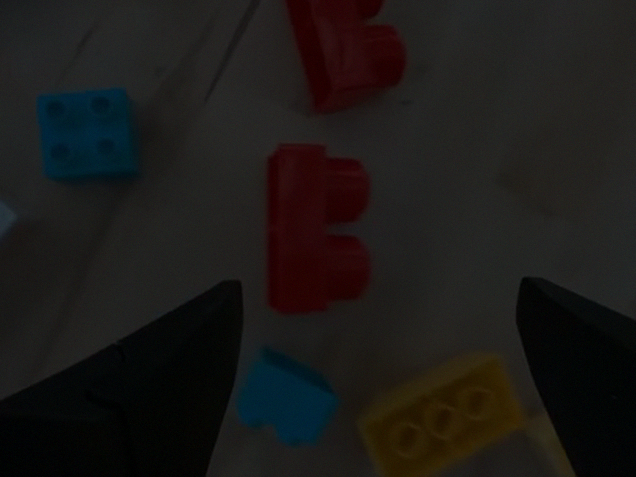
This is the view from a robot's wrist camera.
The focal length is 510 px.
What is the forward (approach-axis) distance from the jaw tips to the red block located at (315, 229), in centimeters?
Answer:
Roughly 7.9 cm.
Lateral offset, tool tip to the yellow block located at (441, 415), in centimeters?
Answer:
3.2 cm right.
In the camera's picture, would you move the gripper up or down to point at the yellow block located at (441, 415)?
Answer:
Down.
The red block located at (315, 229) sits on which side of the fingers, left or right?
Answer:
Left.
